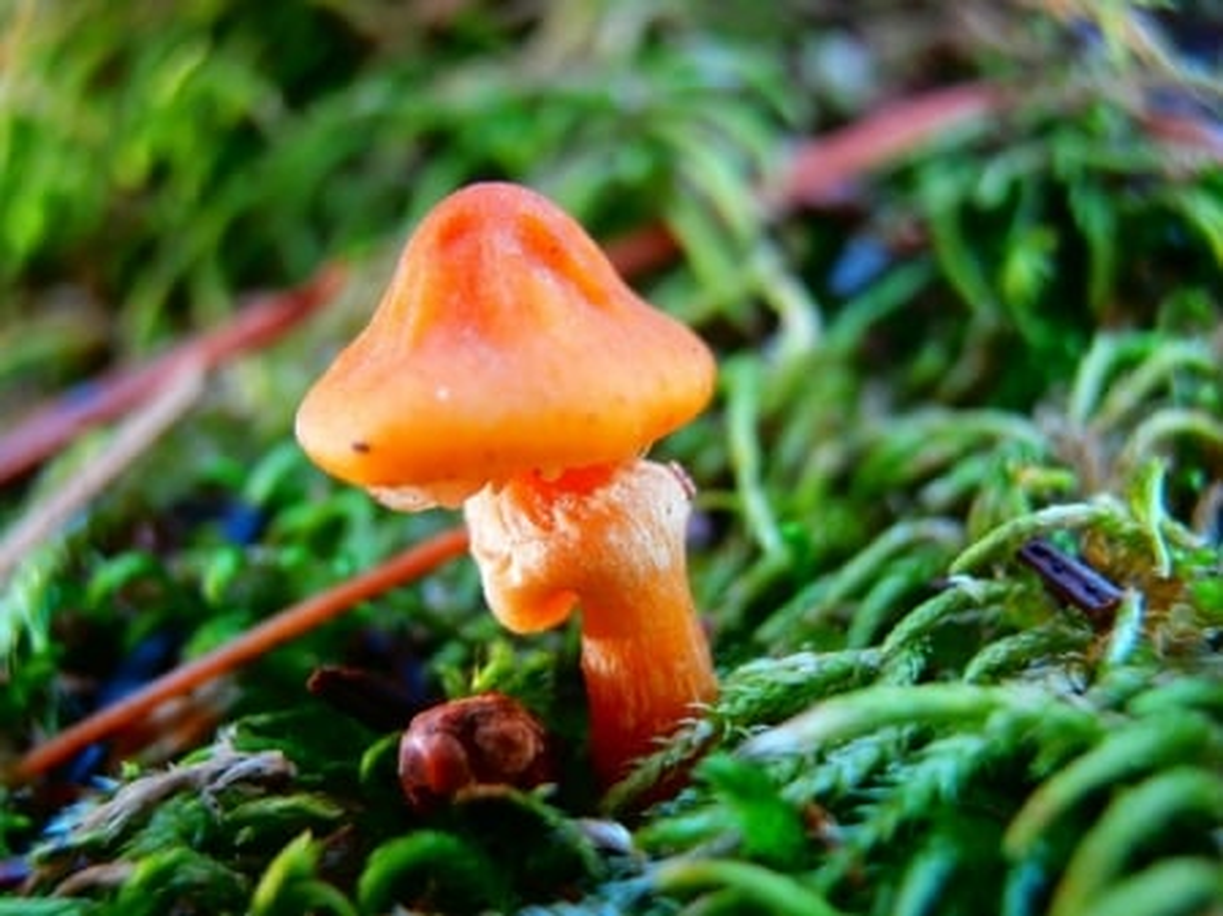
- the thin stick @ (248,648) depth estimate: 8.1 centimeters.
- the pale mushroom stem @ (610,591) tip-to-tip length: 1.0 centimeters.
- the pale mushroom stem @ (610,591) distance to camera: 7.1 centimeters.
